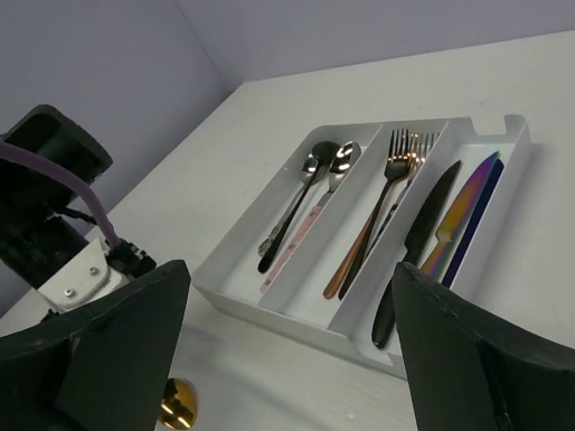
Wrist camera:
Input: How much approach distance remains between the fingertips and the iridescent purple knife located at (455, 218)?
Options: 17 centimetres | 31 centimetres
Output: 17 centimetres
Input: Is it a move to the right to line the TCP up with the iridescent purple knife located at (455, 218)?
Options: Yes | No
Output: Yes
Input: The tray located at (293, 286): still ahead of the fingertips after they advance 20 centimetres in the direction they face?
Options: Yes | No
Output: No
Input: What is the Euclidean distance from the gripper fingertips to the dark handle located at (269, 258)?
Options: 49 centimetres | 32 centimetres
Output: 32 centimetres
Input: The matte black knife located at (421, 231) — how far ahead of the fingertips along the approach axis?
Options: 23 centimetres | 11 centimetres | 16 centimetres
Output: 16 centimetres
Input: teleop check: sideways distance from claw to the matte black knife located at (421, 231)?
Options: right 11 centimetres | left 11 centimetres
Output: right 11 centimetres
